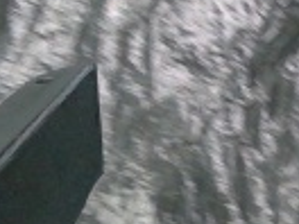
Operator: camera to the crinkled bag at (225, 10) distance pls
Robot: Looks like 13.7 centimeters.
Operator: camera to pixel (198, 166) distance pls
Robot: Looks like 12.0 centimeters.
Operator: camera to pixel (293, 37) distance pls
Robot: Looks like 12.9 centimeters.
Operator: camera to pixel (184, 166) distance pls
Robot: Looks like 12.1 centimeters.
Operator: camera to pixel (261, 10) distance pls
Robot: Looks like 13.5 centimeters.
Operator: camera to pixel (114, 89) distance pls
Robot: Looks like 13.3 centimeters.
